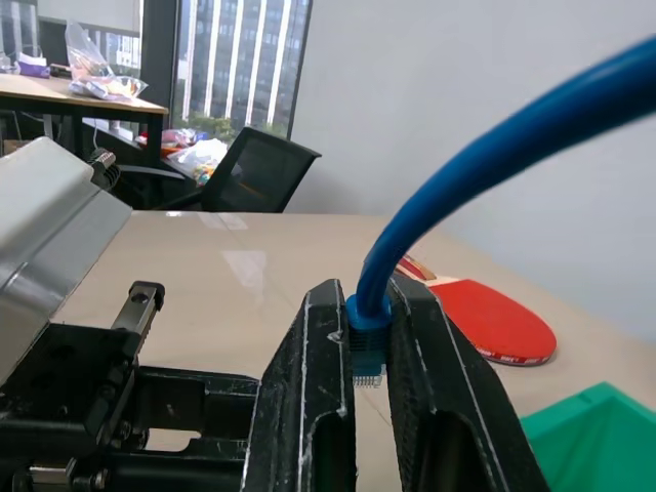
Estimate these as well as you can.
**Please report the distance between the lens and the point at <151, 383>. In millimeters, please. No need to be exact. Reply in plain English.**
As far as I can tell, the point at <151, 383> is 141 millimeters from the camera.

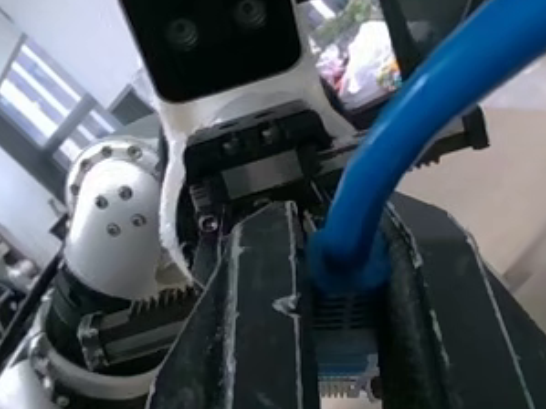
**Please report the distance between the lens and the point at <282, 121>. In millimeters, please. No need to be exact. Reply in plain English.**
As far as I can tell, the point at <282, 121> is 179 millimeters from the camera.

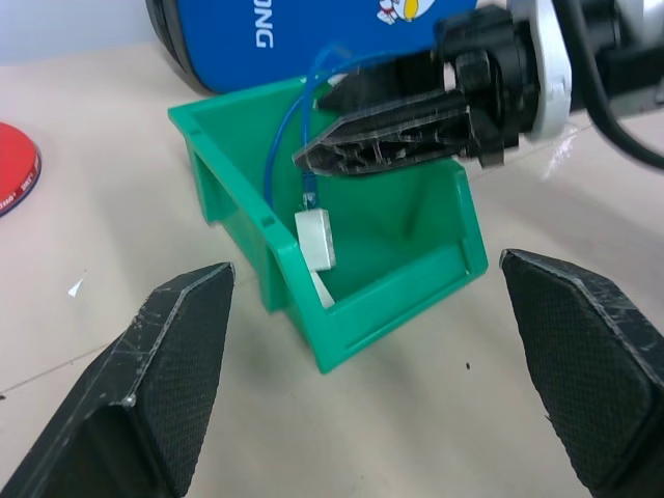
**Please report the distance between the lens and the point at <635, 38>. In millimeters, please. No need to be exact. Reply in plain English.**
As far as I can tell, the point at <635, 38> is 150 millimeters from the camera.

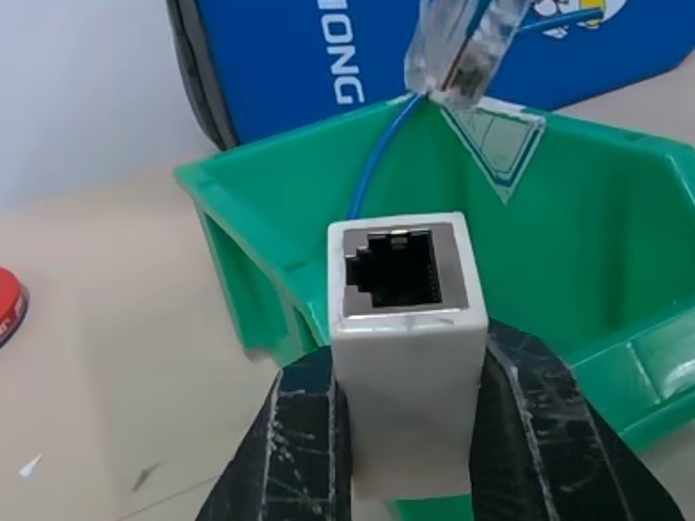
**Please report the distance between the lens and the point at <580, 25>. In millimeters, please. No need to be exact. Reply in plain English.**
As far as I can tell, the point at <580, 25> is 459 millimeters from the camera.

